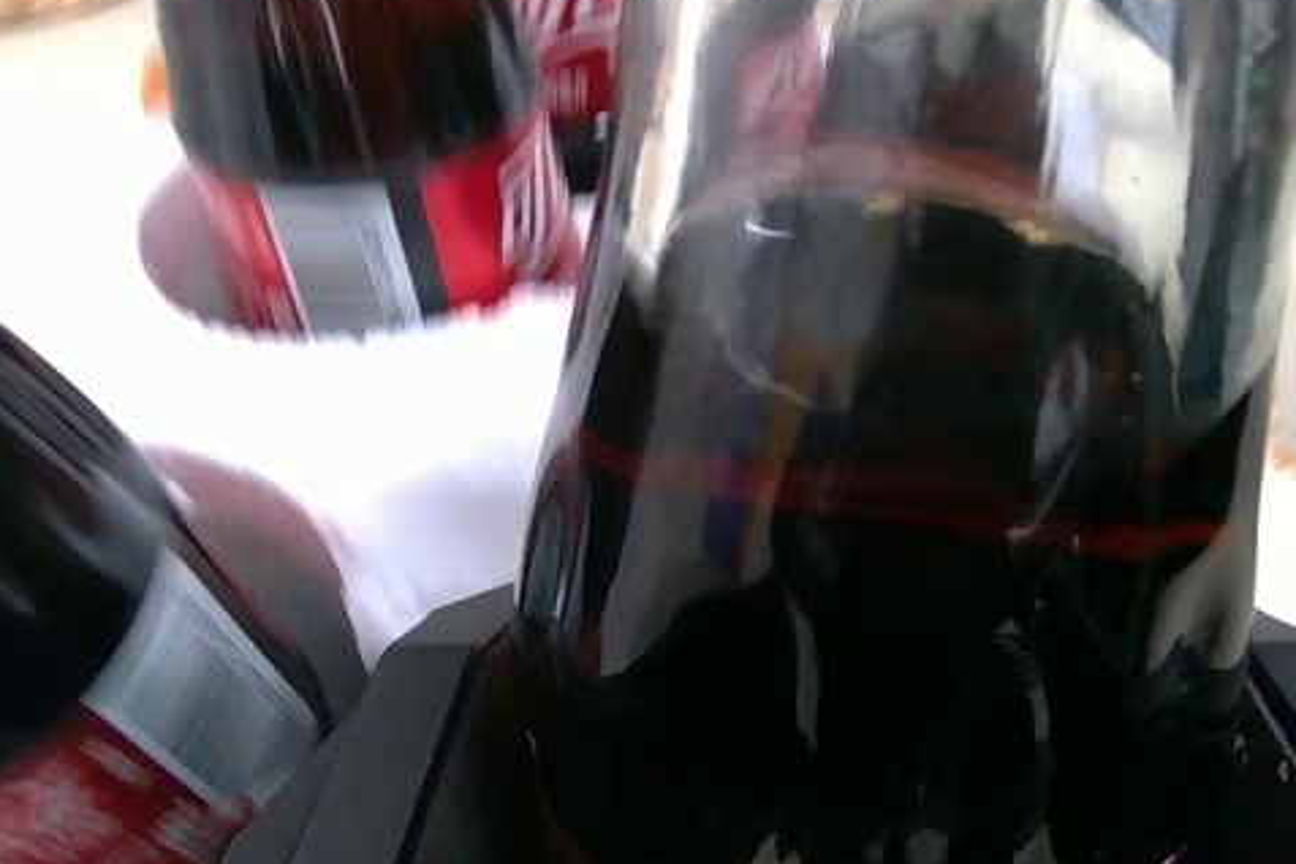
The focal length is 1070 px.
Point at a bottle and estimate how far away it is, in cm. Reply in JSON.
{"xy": [354, 74], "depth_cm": 11.9}
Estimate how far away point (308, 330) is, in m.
0.132
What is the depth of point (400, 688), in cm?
7.9
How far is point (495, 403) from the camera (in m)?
0.127
